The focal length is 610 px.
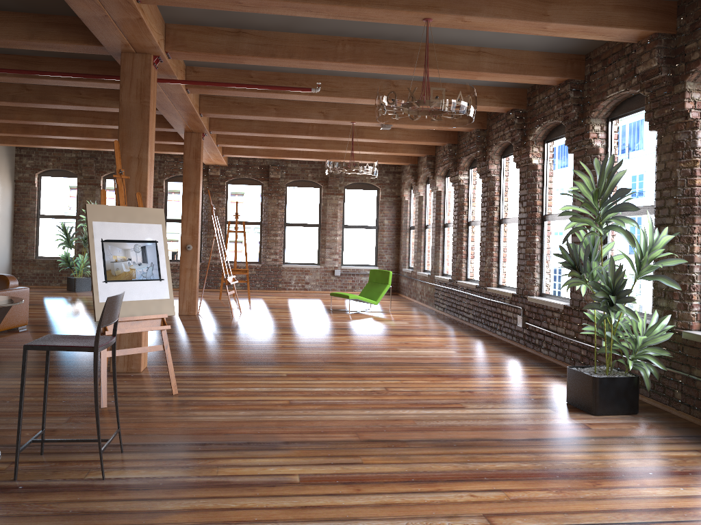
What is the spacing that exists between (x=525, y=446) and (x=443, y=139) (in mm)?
7449

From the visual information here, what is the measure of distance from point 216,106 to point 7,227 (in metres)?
8.13

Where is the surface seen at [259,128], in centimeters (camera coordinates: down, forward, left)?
(-181, 1036, 155)

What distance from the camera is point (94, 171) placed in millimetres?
14512

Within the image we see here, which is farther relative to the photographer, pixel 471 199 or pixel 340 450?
pixel 471 199

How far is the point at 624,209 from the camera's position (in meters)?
4.67

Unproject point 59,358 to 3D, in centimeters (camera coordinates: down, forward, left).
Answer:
(131, 637, 306)

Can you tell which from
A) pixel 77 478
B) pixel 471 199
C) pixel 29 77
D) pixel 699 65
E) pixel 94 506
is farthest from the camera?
pixel 471 199

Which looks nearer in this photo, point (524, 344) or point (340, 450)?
point (340, 450)

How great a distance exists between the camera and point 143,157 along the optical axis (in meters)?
5.85

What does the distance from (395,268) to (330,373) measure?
9656mm

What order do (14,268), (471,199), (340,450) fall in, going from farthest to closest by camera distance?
(14,268), (471,199), (340,450)

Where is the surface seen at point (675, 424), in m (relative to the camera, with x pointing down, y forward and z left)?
(1.45, 4.62, -2.48)

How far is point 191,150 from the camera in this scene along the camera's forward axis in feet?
33.5

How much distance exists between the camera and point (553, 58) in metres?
6.41

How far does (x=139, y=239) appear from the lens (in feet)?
16.9

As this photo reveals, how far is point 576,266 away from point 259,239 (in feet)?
36.4

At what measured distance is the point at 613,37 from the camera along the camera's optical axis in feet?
16.9

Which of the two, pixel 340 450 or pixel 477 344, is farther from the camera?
pixel 477 344

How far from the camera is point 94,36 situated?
19.0 feet

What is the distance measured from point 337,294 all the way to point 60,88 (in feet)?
18.6

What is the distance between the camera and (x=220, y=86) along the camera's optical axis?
677 cm

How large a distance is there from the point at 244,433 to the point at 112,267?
5.89 feet
